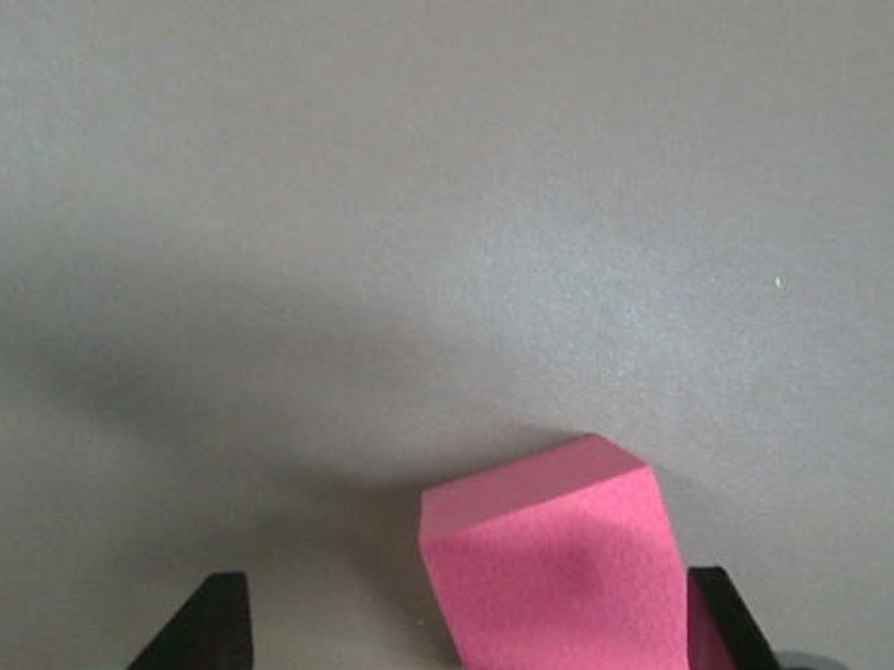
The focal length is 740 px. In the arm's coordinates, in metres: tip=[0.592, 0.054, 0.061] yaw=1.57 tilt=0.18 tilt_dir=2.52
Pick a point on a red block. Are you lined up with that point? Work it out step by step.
Red block: pixel (563, 594)
Going straight down, the gripper lands at: (467, 554)
Offset right in the image ≈ 0.024 m
Offset up in the image ≈ -0.012 m
Image right, in the arm's axes = (cos(yaw), sin(yaw)) = (cos(1.57), sin(1.57)) = (0.001, 1.000)
Image up, in the arm's axes = (-sin(yaw), cos(yaw)) = (-1.000, 0.001)
Move = offset right × image right + offset up × image up = 0.024 × (0.001, 1.000) + (-0.012) × (-1.000, 0.001) = (0.012, 0.024) m
New position = tip + move = (0.592, 0.054) + (0.012, 0.024) = (0.604, 0.078) m
Distance to move = √(0.012² + 0.024²) = 0.027 m
Lined up (within 0.02 m)? 0.027 ≥ 0.02, so no
